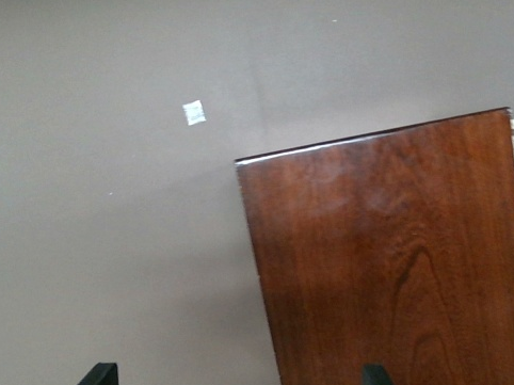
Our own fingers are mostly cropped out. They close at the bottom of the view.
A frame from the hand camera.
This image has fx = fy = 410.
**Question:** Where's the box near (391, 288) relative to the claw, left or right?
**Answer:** right

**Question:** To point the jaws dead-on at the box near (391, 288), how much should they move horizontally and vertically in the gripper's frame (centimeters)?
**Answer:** right 13.0 / down 2.6

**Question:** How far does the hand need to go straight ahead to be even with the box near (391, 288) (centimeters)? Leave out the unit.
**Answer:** 23.0

